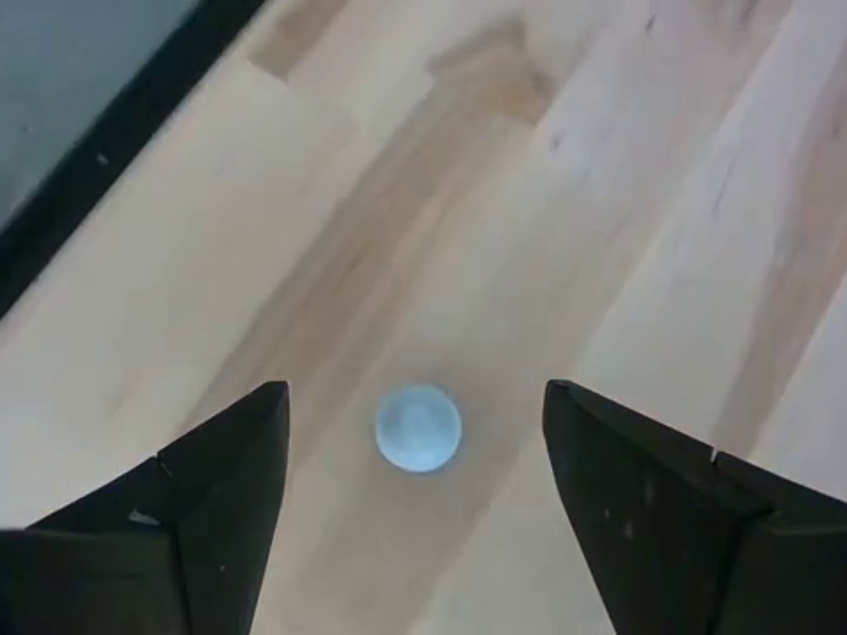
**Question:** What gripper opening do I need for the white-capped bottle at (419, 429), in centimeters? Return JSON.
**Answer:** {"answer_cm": 1.8}

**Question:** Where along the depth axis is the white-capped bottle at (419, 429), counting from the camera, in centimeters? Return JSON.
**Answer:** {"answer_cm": 11.1}

